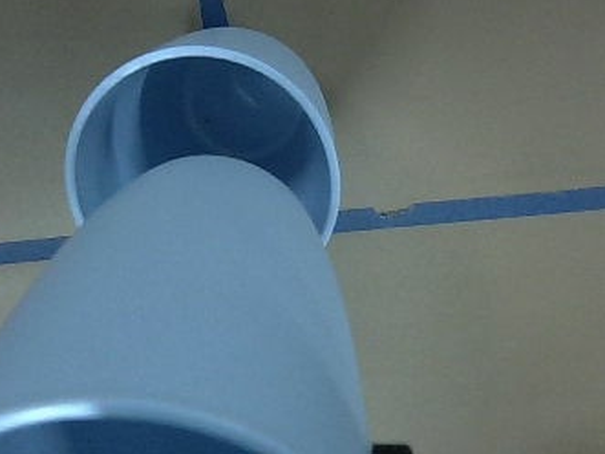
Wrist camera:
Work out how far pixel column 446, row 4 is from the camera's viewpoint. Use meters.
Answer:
0.317
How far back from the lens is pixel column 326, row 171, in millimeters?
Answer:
250
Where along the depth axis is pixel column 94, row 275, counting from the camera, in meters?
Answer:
0.149
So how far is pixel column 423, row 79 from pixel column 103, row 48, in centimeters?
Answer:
12.6
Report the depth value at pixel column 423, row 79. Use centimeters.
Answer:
32.8
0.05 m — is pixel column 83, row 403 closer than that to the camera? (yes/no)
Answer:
No.
